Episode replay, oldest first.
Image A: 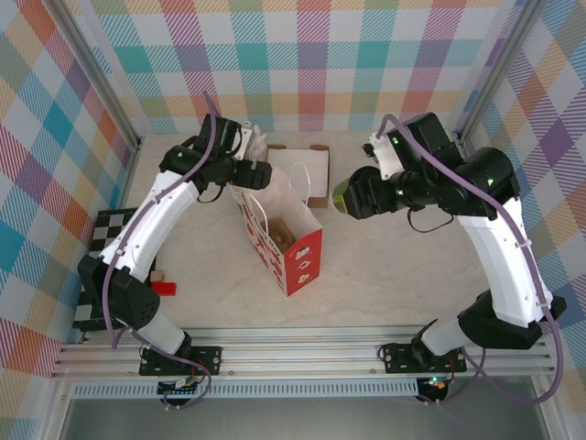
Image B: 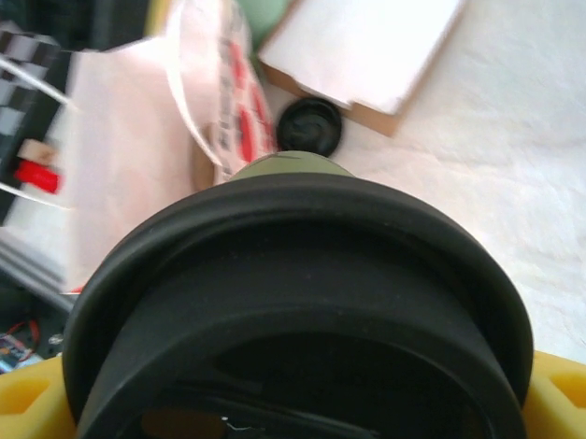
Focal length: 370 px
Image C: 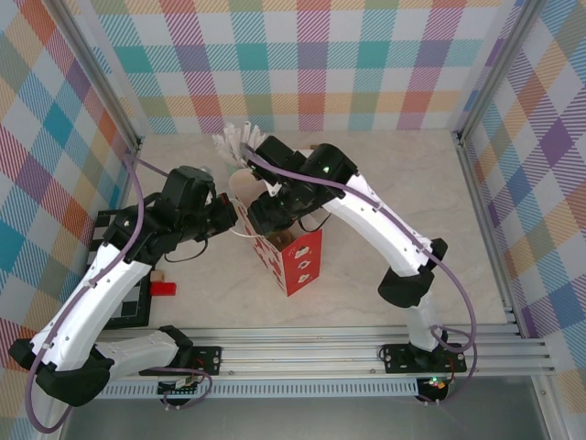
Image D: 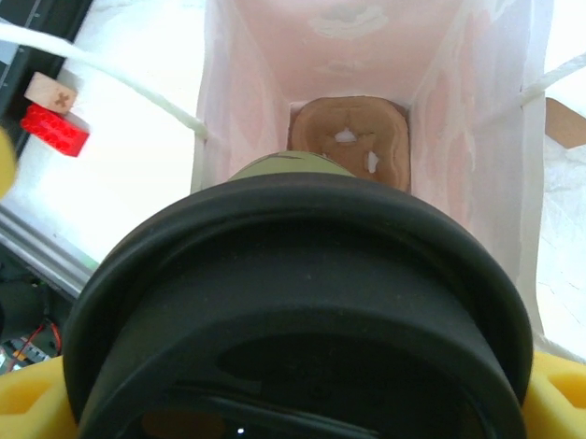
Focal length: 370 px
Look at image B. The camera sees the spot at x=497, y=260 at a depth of 443 millimetres.
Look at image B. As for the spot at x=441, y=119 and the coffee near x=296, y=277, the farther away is the spot at x=441, y=119.
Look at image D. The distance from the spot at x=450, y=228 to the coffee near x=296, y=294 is 27 millimetres.
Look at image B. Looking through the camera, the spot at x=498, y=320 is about 63 millimetres away.
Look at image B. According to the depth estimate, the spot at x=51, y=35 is 229 millimetres from the camera.
